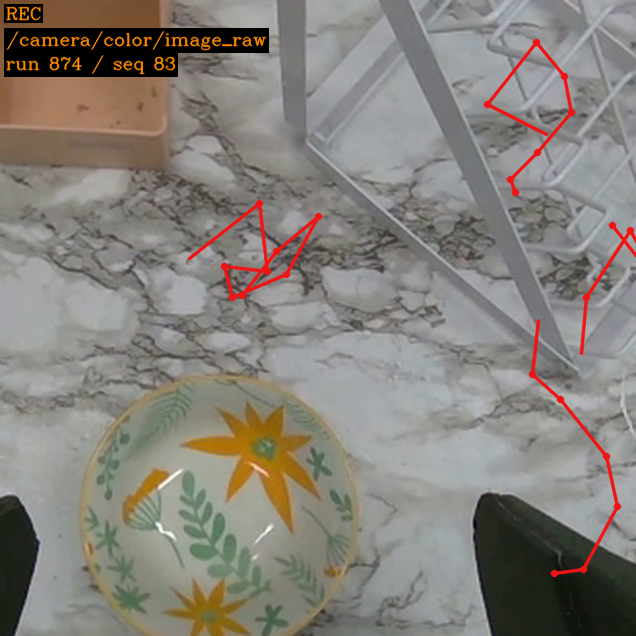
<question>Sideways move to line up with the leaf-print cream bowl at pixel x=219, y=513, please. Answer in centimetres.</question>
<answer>2.6 cm left.</answer>
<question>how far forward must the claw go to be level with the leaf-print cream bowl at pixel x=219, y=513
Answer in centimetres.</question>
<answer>Approx. 12.4 cm.</answer>
